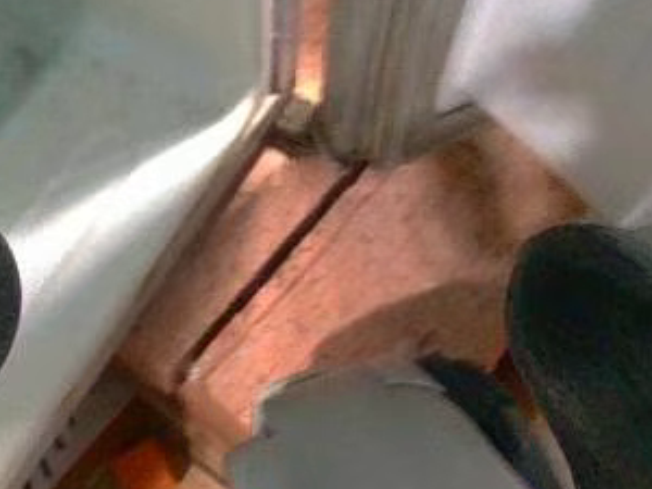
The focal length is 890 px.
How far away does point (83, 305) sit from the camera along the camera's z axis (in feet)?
1.025

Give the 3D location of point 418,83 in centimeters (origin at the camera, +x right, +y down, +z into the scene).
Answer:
(3.3, -5.9, 32.7)

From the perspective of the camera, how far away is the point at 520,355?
106mm

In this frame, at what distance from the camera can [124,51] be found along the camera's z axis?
34.6 cm

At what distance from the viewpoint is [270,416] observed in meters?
0.255

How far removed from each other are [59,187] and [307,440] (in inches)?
6.03

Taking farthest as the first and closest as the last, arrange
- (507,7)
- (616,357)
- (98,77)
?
(98,77)
(507,7)
(616,357)

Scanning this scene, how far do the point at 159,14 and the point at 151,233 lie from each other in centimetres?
8.9

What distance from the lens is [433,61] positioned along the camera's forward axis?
0.314m

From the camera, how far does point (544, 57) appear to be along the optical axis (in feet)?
0.942

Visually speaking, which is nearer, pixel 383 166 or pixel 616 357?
pixel 616 357

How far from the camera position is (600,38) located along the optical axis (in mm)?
261

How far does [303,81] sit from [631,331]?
0.283m

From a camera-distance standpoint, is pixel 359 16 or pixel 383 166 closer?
pixel 359 16

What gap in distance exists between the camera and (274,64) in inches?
13.40

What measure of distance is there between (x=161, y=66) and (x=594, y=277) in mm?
282

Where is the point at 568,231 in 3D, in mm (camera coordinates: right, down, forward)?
(26, -1, 97)

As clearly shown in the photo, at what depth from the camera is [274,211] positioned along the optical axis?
1.276 ft

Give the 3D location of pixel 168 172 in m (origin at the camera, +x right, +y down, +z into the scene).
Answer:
(-0.061, -0.028, 0.334)

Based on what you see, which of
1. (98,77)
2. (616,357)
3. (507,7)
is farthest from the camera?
(98,77)

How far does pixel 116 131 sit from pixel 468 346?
0.571 ft

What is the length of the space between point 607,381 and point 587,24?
19.5cm

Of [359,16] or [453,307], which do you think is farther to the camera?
[453,307]
